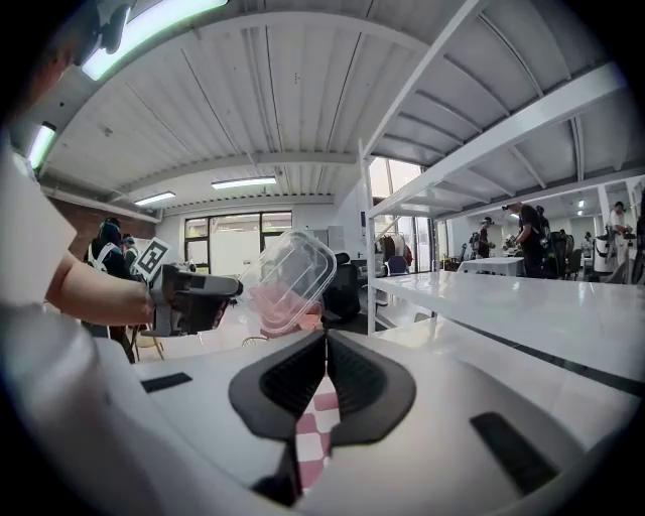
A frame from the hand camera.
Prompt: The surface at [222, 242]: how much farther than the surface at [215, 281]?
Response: Relative to the camera, the surface at [222, 242] is deeper than the surface at [215, 281] by 3.64 m.

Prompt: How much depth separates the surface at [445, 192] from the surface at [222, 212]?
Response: The depth of the surface at [222, 212] exceeds that of the surface at [445, 192] by 3.28 m.

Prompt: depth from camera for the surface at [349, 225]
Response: Measured from the camera, the surface at [349, 225] is 4.32 m away.

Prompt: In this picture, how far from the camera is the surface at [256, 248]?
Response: Relative to the camera, the surface at [256, 248] sits at a depth of 3.98 m.

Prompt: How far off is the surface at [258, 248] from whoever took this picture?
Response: The distance from the camera to the surface at [258, 248] comes out to 3.99 m.

